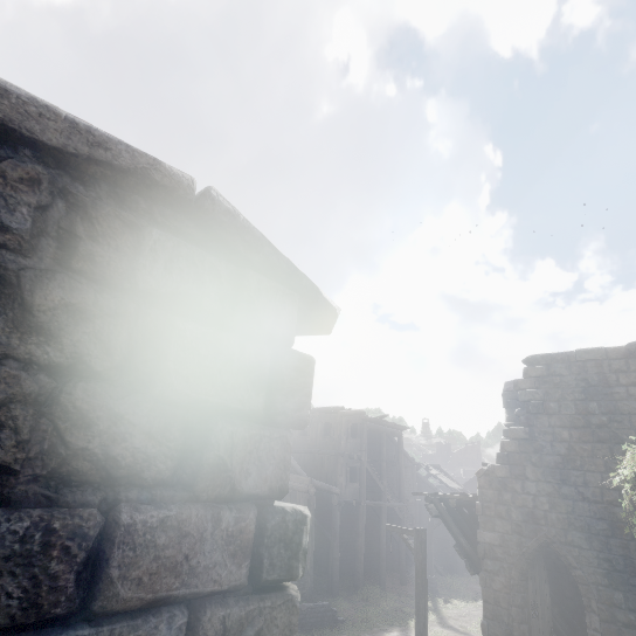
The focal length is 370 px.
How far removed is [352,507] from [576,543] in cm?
1787

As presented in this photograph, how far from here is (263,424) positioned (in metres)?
2.09

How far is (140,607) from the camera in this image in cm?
146

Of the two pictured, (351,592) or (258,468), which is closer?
(258,468)

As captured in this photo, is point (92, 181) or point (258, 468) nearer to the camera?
point (92, 181)

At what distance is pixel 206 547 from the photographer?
1679 millimetres

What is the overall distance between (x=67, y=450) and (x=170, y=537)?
0.57 metres

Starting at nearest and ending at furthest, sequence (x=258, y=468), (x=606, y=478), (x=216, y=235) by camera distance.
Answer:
1. (x=258, y=468)
2. (x=216, y=235)
3. (x=606, y=478)

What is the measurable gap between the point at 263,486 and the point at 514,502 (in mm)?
12998

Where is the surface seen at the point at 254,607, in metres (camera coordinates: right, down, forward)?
(-0.32, 1.45, 1.79)

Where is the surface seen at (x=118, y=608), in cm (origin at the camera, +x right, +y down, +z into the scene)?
(-78, 114, 139)

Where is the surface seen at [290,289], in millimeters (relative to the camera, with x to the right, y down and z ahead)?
(-185, -179, 2437)

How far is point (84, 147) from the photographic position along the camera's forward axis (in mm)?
1689

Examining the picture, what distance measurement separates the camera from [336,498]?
22.2 meters

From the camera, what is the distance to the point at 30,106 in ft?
5.15

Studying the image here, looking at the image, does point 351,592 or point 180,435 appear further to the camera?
point 351,592

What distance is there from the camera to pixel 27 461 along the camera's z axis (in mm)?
1333

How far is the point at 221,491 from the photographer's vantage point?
5.82 feet

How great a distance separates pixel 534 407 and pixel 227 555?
13264 mm

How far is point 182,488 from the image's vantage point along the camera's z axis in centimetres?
171

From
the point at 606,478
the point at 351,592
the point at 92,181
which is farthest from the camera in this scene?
the point at 351,592

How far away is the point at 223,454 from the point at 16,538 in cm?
83

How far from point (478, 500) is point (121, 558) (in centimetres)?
1388
